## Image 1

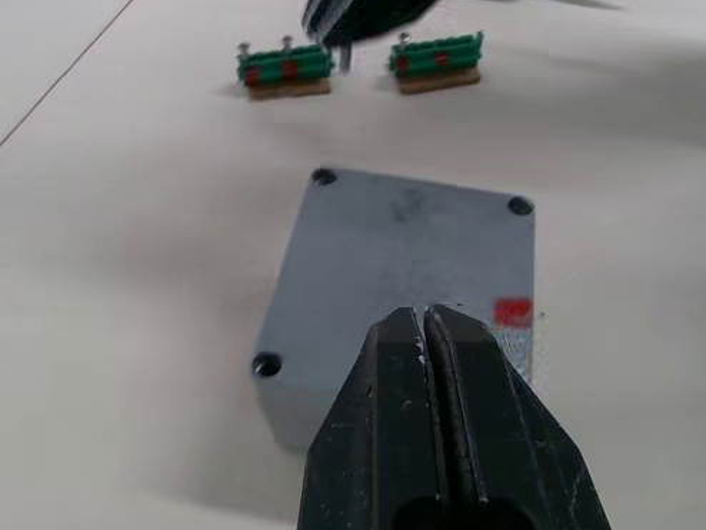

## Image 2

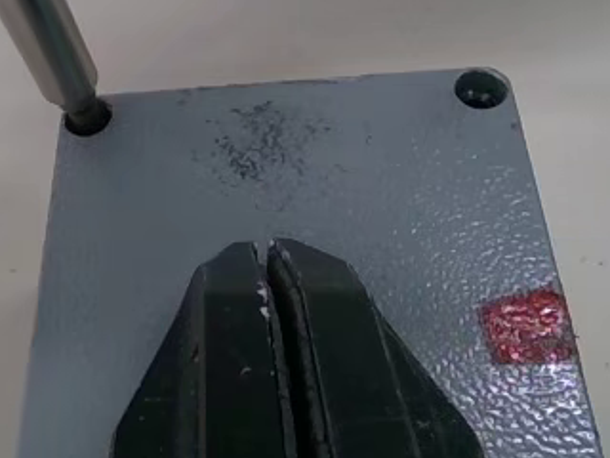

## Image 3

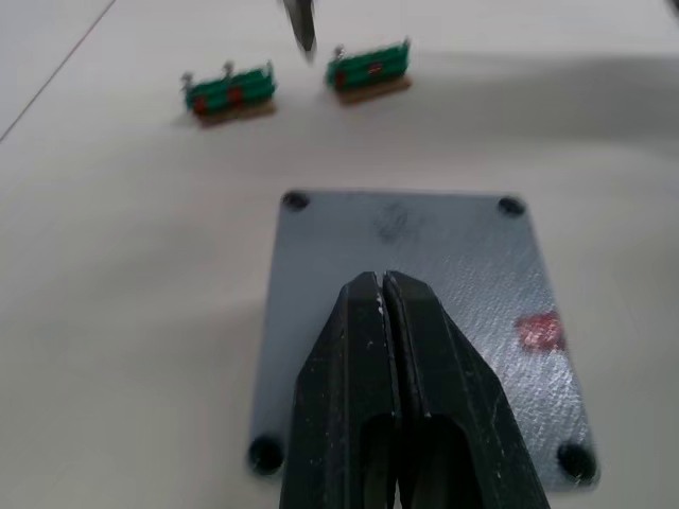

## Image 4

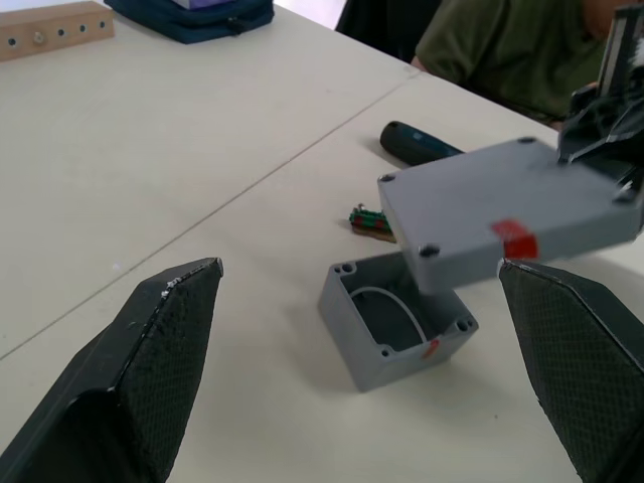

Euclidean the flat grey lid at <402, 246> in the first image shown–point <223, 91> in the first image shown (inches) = 6.7
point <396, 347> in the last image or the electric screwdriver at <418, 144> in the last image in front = point <396, 347> in the last image
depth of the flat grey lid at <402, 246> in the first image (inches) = 6.6
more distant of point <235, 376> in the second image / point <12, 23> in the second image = point <12, 23> in the second image
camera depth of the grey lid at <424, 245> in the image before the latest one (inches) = 4.4
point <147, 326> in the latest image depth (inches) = 2.5
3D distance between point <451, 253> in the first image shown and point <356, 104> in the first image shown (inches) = 5.9
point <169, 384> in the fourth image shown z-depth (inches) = 2.7
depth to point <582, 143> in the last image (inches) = 6.8
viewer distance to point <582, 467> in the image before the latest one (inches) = 3.3
